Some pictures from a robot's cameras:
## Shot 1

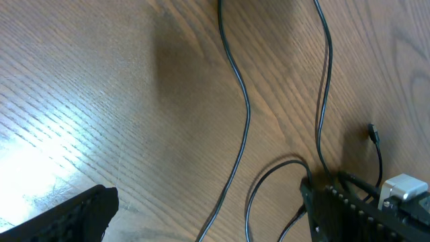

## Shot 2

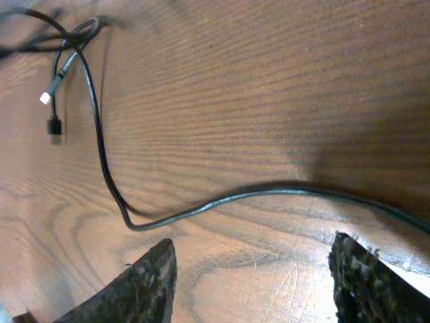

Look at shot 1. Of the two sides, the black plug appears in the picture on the right.
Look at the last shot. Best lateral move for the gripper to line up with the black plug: left.
